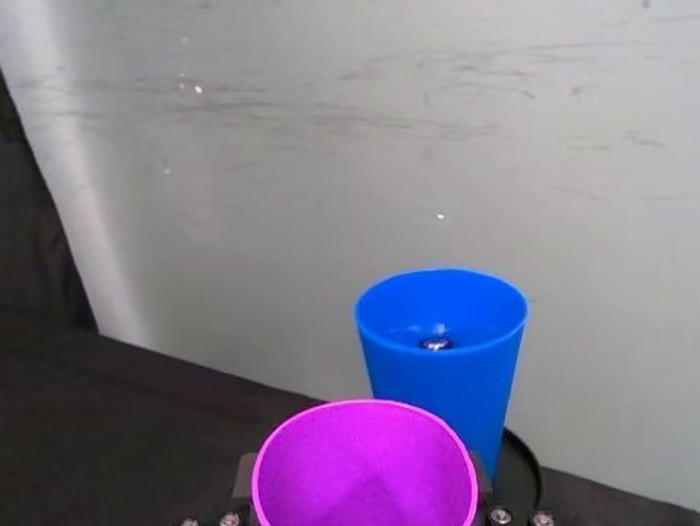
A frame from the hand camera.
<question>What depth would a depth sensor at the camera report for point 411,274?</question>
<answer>~25.1 centimetres.</answer>
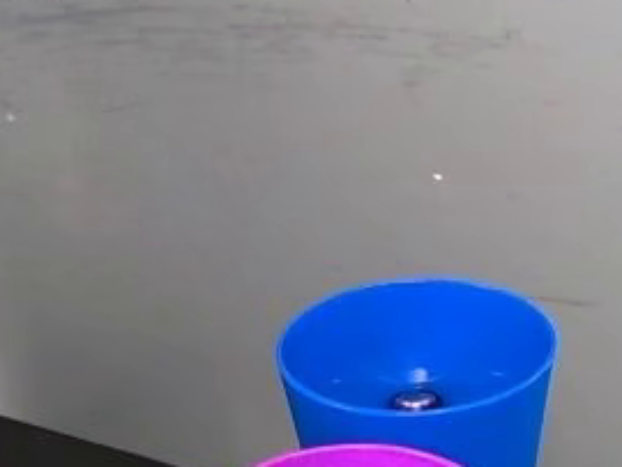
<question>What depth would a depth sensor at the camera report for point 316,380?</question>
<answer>~22.1 centimetres.</answer>
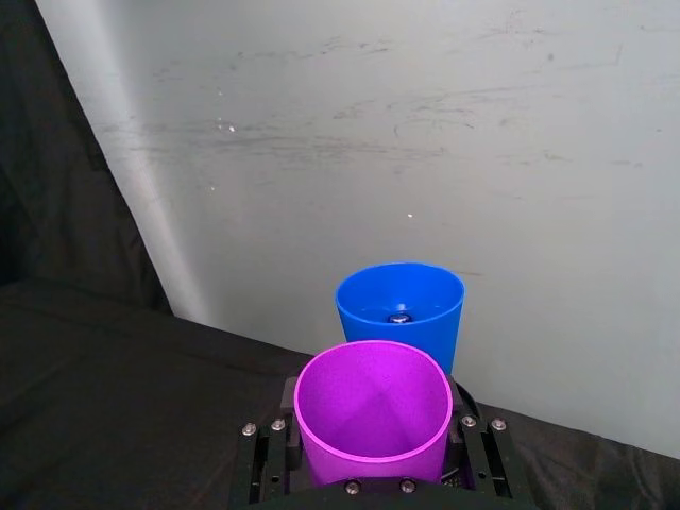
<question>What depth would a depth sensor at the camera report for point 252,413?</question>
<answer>~38.3 centimetres.</answer>
